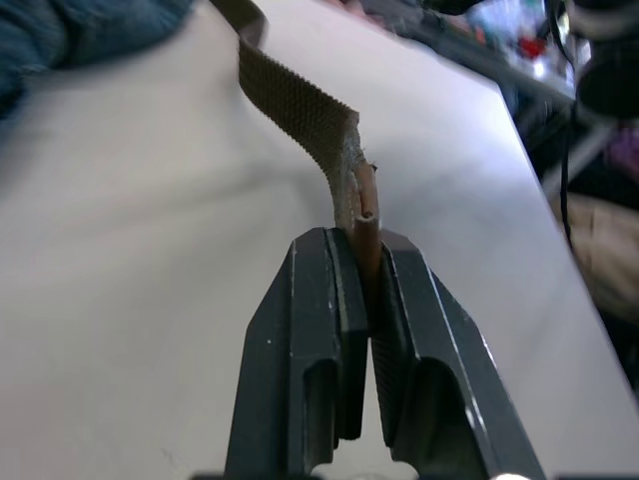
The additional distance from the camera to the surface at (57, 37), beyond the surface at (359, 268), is 149 mm.
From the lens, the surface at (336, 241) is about 78 mm away.
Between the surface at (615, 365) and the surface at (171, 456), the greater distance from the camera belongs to the surface at (615, 365).
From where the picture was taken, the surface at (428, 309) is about 64 mm away.
